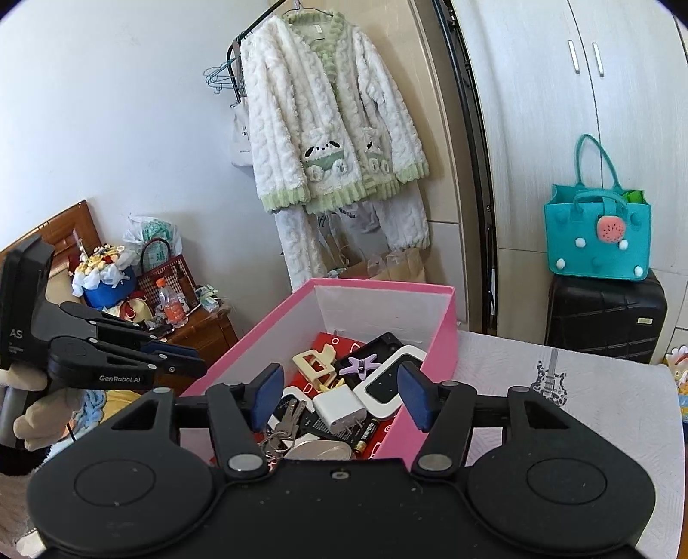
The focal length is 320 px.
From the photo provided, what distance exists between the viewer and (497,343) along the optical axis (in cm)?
39.6

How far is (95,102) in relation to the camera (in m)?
0.811

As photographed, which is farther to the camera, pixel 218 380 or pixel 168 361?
pixel 218 380

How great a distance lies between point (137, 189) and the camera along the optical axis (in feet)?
3.482

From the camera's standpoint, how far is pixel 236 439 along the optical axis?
0.211 feet

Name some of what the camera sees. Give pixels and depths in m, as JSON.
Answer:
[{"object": "white wardrobe", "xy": [559, 108], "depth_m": 0.601}, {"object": "black hard-shell suitcase", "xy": [606, 314], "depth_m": 0.592}, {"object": "teal felt tote bag", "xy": [598, 232], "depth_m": 0.555}]

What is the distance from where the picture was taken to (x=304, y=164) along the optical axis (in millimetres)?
834

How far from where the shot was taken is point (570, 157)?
65.6 centimetres

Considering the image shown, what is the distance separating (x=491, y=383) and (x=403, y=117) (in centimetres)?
88.8

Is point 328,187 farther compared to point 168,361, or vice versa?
point 328,187

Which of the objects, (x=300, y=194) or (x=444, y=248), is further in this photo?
(x=444, y=248)

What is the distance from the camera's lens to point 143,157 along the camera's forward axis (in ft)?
3.410

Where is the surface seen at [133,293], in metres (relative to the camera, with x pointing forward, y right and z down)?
(1.007, -0.753, -0.014)

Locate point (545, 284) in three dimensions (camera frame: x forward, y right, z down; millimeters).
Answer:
(901, 680, -43)

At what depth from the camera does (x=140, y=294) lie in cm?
103.0

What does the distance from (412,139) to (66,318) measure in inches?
40.05

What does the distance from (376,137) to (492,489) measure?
1.050 m

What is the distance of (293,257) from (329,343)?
22.01 inches
